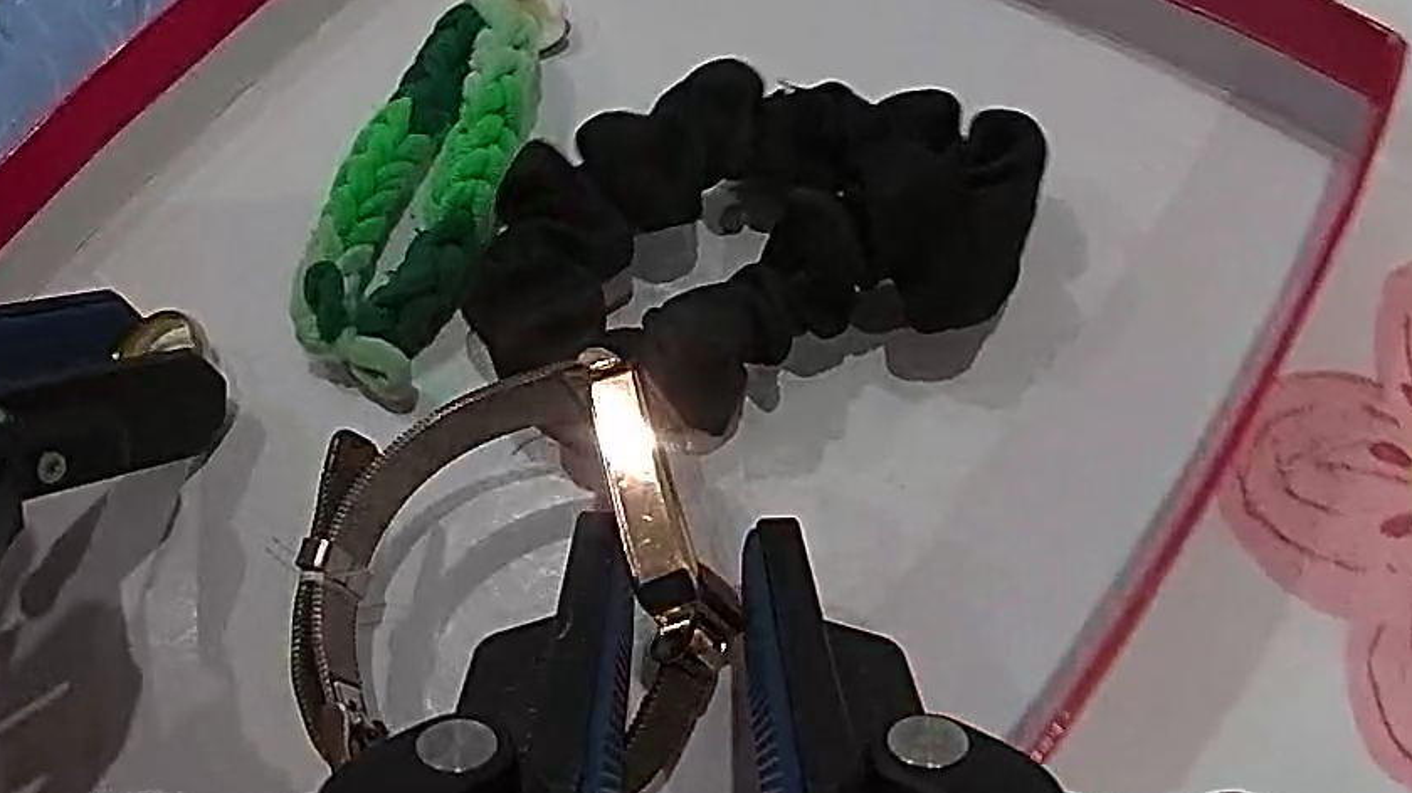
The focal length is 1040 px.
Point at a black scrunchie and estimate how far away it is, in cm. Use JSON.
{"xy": [920, 205], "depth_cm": 13.7}
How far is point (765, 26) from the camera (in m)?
0.193
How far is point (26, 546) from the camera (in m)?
0.159
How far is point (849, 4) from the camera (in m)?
0.192
